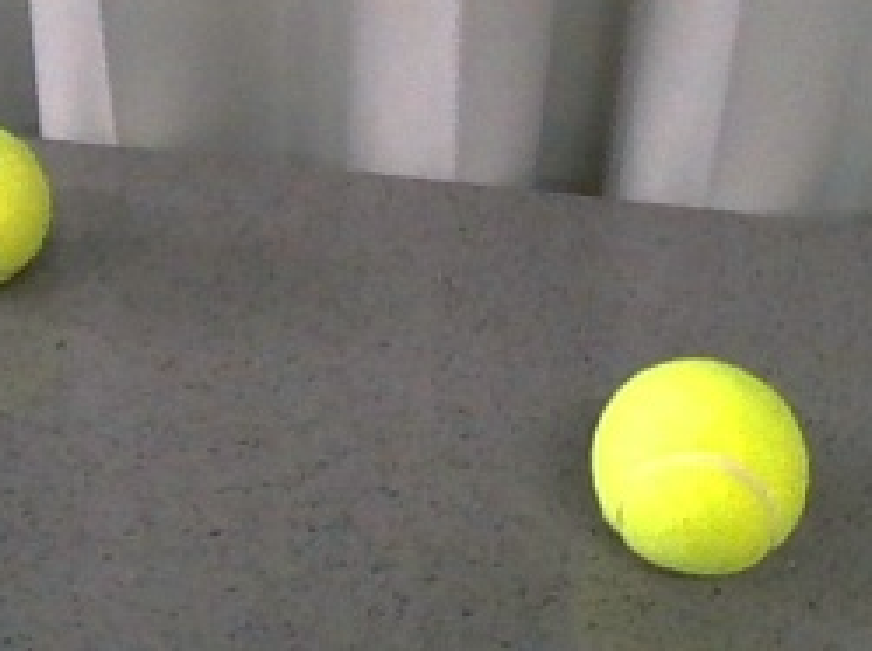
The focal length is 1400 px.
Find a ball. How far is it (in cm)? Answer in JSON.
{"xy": [695, 442], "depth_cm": 42.7}
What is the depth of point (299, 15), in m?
0.665
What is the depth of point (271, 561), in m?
0.457
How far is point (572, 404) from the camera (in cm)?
52.7
